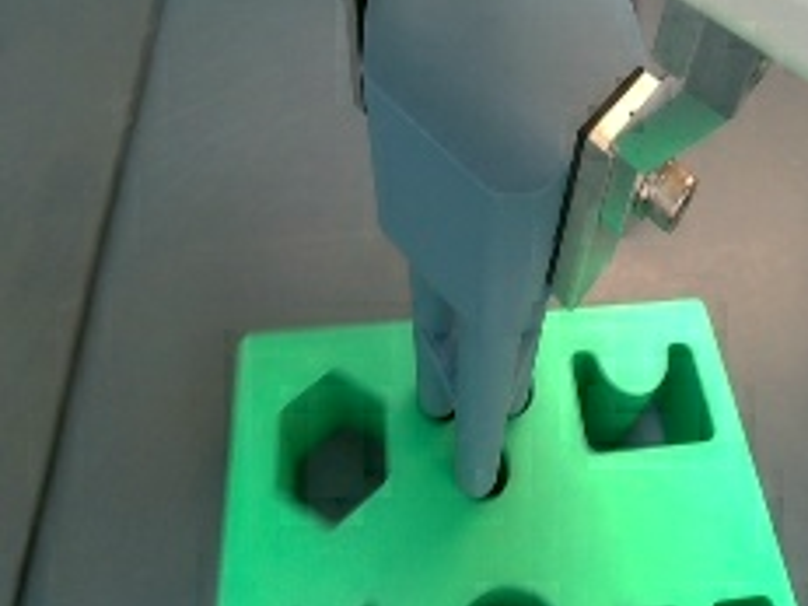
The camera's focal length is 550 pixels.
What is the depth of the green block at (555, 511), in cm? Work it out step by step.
True span ≈ 22.5 cm
Edge pixels: (229, 511), (764, 511)
Apparent span = 764 - 229 = 535 px
Depth = focal length · true span / apparent span = 550 · 22.5 / 535 = 23.1 cm
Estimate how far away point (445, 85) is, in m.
0.128
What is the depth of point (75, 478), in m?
0.276
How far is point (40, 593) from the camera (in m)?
0.253
